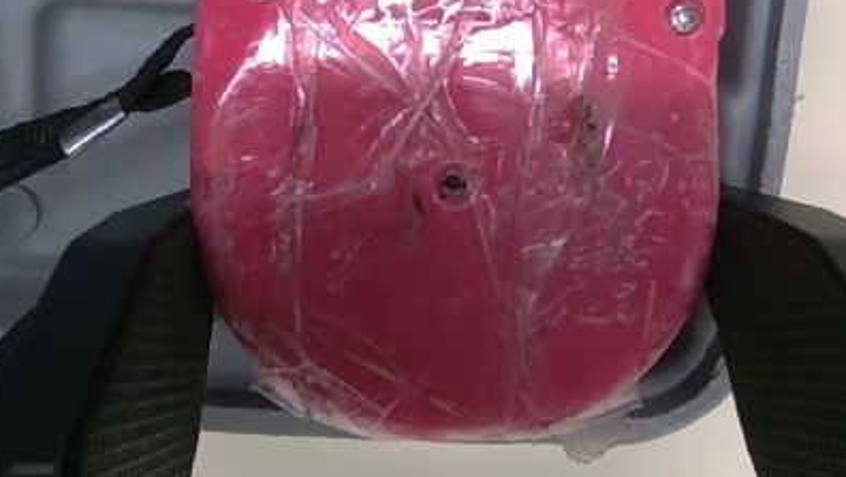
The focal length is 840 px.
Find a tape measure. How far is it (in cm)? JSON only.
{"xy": [458, 223], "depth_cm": 8.6}
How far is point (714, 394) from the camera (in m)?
0.099
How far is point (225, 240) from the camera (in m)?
0.086
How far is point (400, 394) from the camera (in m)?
0.087
